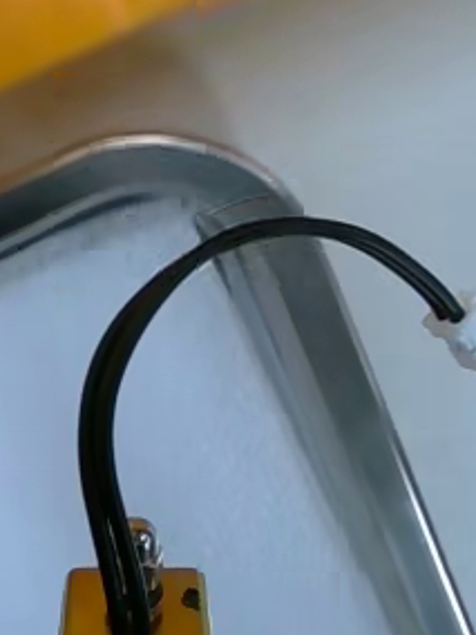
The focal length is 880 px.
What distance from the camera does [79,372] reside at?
213 millimetres

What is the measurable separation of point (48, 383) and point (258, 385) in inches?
2.04

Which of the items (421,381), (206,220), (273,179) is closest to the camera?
(273,179)

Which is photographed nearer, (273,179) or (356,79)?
(273,179)

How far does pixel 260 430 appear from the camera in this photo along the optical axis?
22.5 cm

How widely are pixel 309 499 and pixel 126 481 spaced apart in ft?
0.157

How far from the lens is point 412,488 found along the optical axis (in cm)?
20.5

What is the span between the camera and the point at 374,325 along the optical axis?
0.225 m

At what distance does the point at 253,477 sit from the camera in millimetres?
229

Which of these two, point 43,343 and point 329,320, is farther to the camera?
point 43,343

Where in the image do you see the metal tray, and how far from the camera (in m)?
(318, 332), 0.189 m

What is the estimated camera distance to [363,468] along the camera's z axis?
202mm

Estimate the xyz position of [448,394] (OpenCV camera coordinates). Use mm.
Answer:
(54, 20, 235)

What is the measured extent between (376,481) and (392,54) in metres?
0.097

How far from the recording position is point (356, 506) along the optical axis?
22.9 centimetres

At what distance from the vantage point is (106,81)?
0.637ft

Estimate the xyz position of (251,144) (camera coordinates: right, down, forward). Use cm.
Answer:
(0.3, -4.0, 20.5)

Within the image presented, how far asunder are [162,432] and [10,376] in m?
0.040
